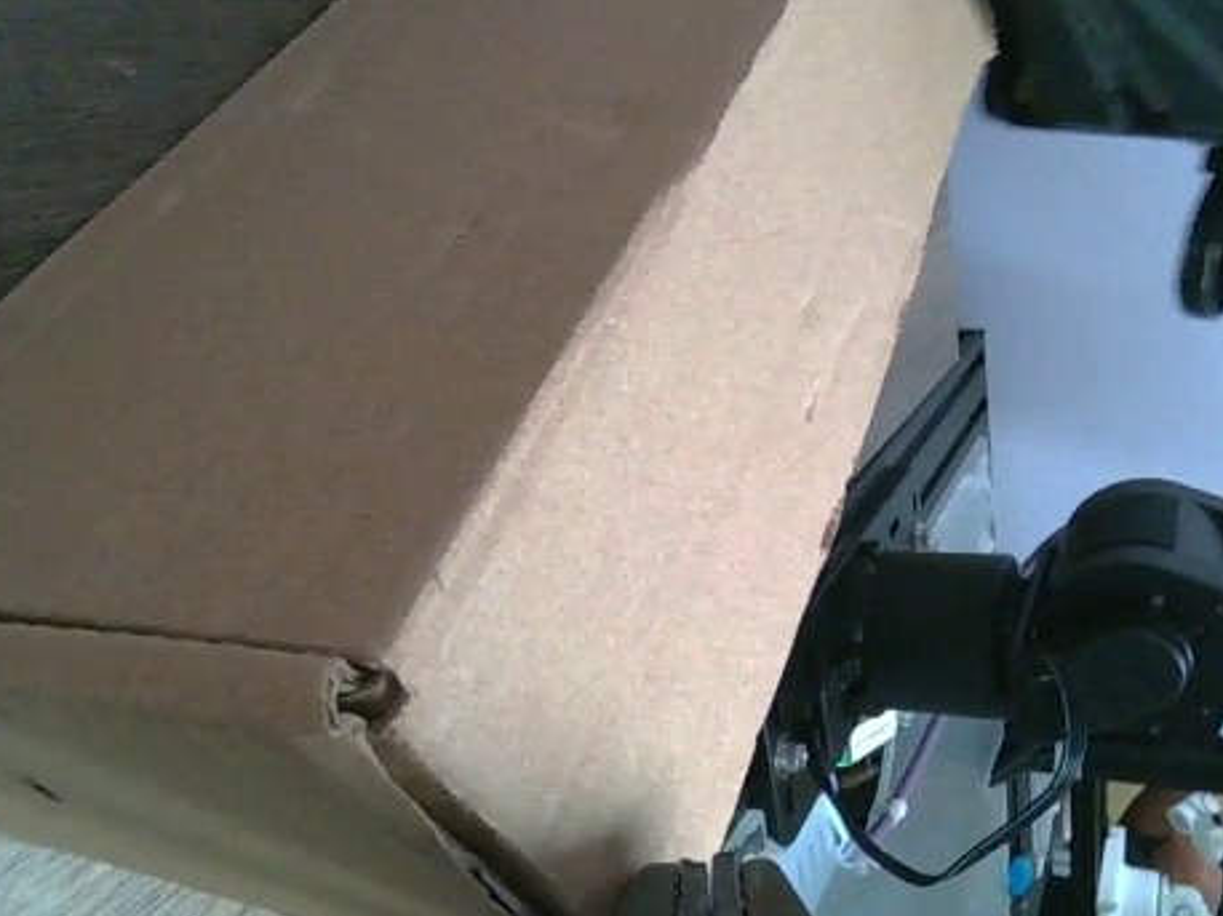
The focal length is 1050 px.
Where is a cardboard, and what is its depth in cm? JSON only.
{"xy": [332, 559], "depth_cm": 7.5}
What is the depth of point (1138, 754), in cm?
35.6
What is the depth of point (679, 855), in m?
0.10
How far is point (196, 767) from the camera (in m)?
0.08
